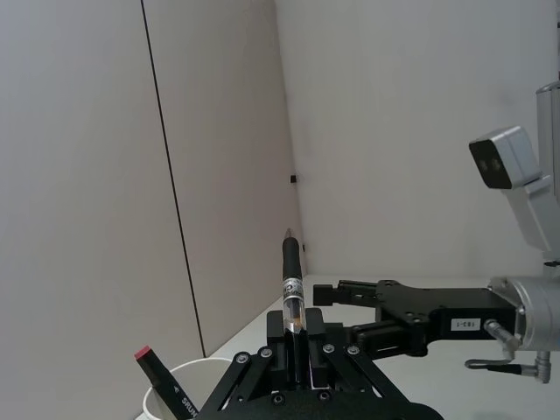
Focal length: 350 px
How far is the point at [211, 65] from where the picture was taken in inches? 23.3 inches
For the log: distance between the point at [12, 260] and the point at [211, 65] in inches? 16.5 inches
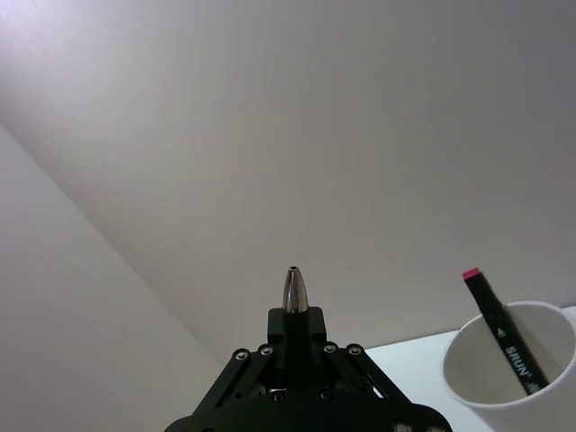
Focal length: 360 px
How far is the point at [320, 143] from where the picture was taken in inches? 16.1 inches
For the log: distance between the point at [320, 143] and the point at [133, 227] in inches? 19.3 inches
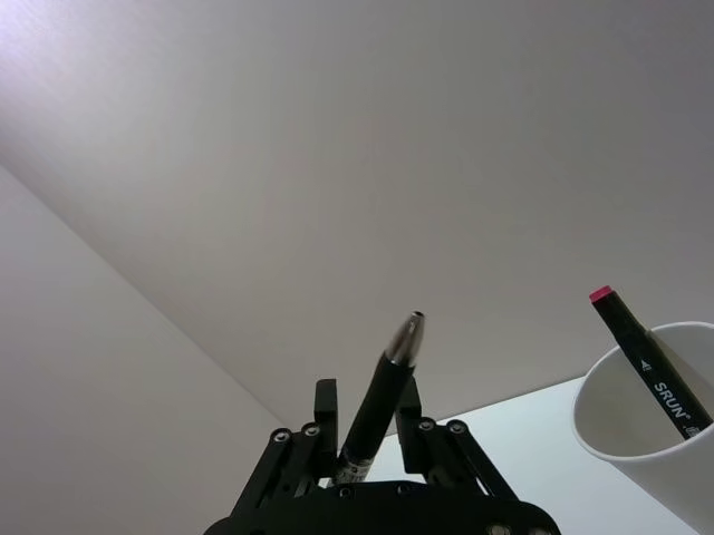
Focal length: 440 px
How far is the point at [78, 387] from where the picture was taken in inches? 25.6 inches
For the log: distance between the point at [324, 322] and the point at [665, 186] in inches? 16.6 inches
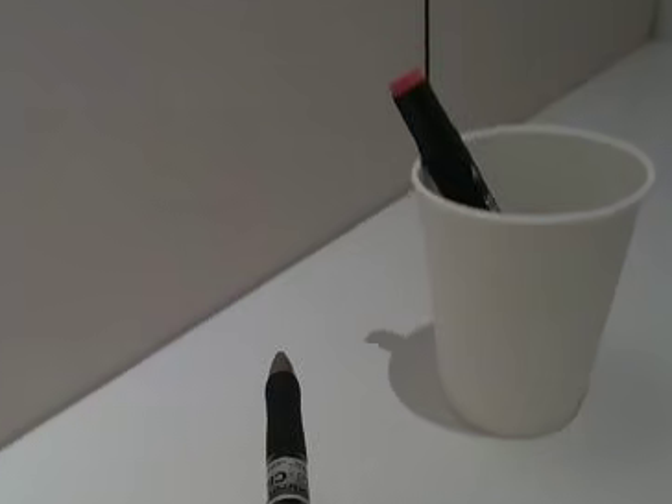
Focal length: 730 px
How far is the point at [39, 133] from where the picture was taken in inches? 12.0 inches
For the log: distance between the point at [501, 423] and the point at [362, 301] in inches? 5.1 inches
